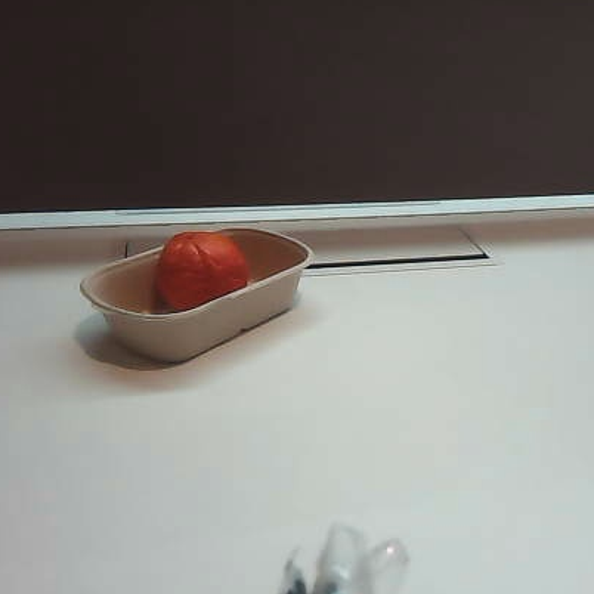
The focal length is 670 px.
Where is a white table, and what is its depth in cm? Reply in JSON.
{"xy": [556, 427], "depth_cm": 46.6}
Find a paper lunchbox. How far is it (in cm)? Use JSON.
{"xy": [219, 321], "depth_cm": 51.5}
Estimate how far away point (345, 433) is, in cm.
44.6
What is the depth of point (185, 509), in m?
0.380
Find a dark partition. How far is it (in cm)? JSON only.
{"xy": [334, 86], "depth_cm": 70.0}
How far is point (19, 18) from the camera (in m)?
0.597
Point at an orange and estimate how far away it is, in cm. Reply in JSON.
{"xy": [201, 268], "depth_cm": 52.4}
